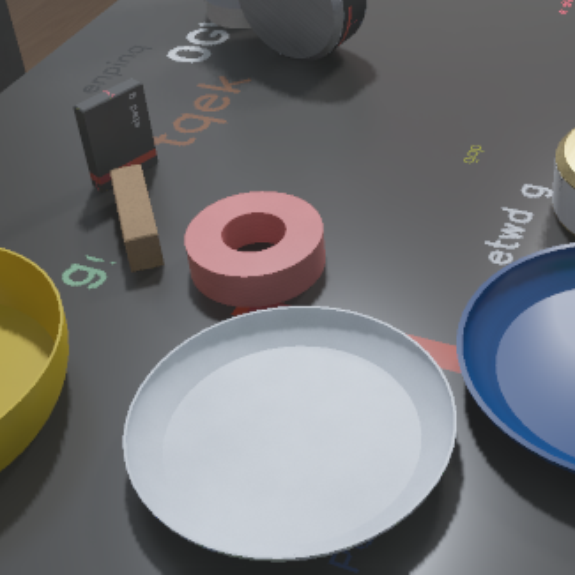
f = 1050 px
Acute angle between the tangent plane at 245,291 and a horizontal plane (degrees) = 90
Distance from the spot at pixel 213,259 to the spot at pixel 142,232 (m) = 0.043
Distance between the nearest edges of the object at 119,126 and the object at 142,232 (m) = 0.012
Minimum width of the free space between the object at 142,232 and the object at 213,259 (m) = 0.013
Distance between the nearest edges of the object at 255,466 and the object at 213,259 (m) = 0.020
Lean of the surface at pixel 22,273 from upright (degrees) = 5
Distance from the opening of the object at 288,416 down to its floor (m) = 0.012
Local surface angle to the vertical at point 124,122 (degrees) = 0
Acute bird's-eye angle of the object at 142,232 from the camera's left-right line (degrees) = 76
